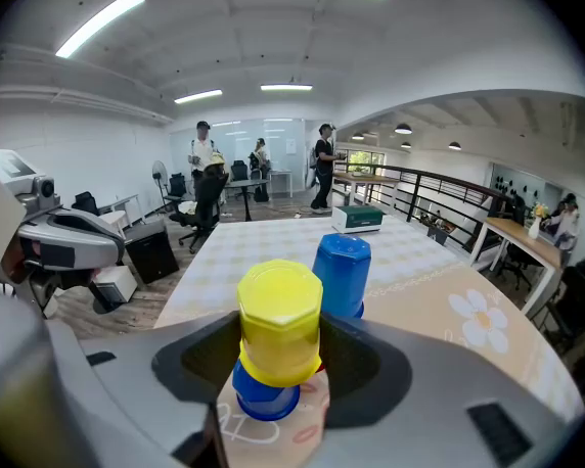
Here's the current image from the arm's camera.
Which has the larger distance to the camera, the spot at pixel (410, 296) or the upturned yellow cup at (278, 320)?
1: the upturned yellow cup at (278, 320)
2: the spot at pixel (410, 296)
Answer: 2: the spot at pixel (410, 296)
Guess how far the spot at pixel (178, 131) is from the lens.
1: 3.45 meters
2: 0.79 meters
3: 2.11 meters
4: 1.29 meters
Answer: 1: 3.45 meters
Estimate the camera's range to the spot at pixel (231, 202).
1: 2.46 meters
2: 6.23 meters
3: 3.92 meters
4: 1.55 meters
Answer: 3: 3.92 meters
Which one is less deep in the scene, the spot at pixel (162, 170) or the spot at pixel (369, 109)?
1: the spot at pixel (369, 109)
2: the spot at pixel (162, 170)
Answer: 1: the spot at pixel (369, 109)
Check which of the spot at pixel (233, 299) and the spot at pixel (272, 209) is farther from the camera.
1: the spot at pixel (272, 209)
2: the spot at pixel (233, 299)
Answer: 1: the spot at pixel (272, 209)
distance from the spot at pixel (162, 170) to the upturned yellow cup at (278, 320)?
1: 4.88 meters
2: 7.48 meters
3: 3.19 meters
Answer: 1: 4.88 meters
